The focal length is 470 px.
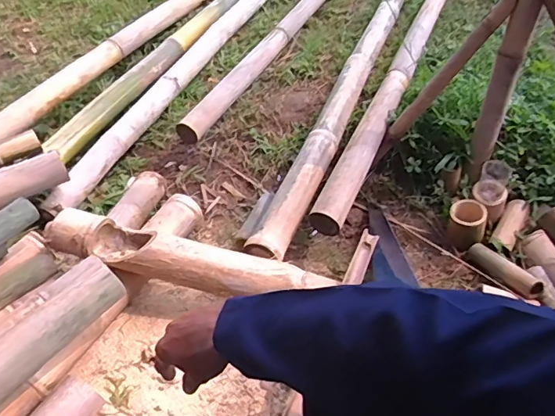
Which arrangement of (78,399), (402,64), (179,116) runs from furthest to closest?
(179,116) > (402,64) > (78,399)

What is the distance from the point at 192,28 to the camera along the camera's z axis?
167.5 cm

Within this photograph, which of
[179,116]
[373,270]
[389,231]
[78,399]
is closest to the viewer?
[78,399]

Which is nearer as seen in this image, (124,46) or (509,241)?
(509,241)

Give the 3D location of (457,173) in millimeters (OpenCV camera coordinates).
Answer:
(443, -86, 1128)

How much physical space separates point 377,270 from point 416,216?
27.5cm

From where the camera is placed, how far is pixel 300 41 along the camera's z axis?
1.689m

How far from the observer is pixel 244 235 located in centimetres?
109.5

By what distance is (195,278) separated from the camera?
900 mm

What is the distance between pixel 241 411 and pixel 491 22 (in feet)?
2.938

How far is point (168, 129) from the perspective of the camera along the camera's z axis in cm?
142.6

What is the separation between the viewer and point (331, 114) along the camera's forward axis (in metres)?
1.240

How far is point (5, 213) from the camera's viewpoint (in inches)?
36.42

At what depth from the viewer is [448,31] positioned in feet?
5.245

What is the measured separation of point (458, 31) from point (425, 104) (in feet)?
2.083

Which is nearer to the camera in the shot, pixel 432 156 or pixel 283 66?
pixel 432 156

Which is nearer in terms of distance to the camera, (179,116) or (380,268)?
(380,268)

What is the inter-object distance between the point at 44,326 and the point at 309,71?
1145mm

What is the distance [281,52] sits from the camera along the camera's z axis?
1645mm

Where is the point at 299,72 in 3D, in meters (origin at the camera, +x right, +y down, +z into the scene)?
(0.074, -0.454, 1.561)

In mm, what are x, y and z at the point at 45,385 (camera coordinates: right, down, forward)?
(-394, 302, 820)

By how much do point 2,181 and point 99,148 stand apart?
0.936ft

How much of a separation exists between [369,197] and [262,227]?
344mm
